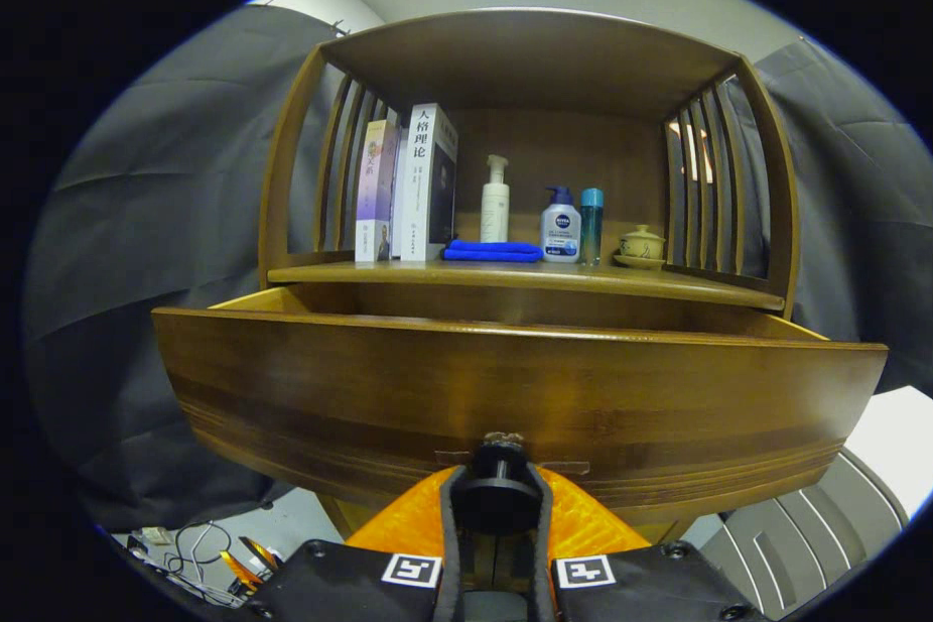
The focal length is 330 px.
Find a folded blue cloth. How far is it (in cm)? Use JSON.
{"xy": [490, 254], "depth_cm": 43.7}
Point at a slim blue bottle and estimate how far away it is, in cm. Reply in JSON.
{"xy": [590, 226], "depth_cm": 47.9}
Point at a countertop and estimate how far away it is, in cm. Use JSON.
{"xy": [657, 281], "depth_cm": 27.2}
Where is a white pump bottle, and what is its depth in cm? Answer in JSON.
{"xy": [495, 200], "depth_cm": 47.1}
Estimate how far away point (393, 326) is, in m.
0.13
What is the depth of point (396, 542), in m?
0.08
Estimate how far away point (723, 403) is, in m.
0.13
